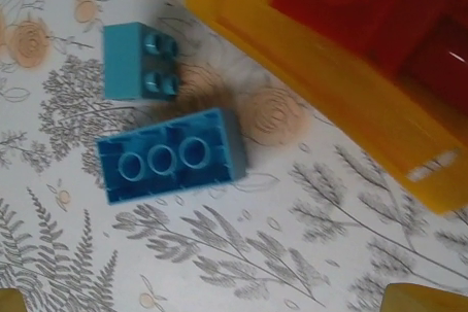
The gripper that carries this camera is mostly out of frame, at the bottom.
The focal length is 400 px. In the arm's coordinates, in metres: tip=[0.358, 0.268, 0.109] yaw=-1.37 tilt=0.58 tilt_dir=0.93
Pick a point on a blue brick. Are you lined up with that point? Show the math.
Blue brick: at (192, 151)
Going straight down, the gripper lands at: (286, 227)
Error right in the picture ~ -0.036 m
Error up in the picture ~ 0.034 m
Picture right, in the arm's axes = (cos(yaw), sin(yaw)) = (cos(-1.37), sin(-1.37)) = (0.199, -0.980)
Picture up, in the arm's axes = (-sin(yaw), cos(yaw)) = (0.980, 0.199)
Move = error right * picture right + error up * picture up = -0.036 * (0.199, -0.980) + 0.034 * (0.980, 0.199) = (0.026, 0.042) m
New position = tip + move = (0.358, 0.268) + (0.026, 0.042) = (0.384, 0.310) m
Distance to move = sqrt(0.026**2 + 0.042**2) = 0.049 m
Lined up (within 0.02 m)? 0.049 >= 0.02, so no
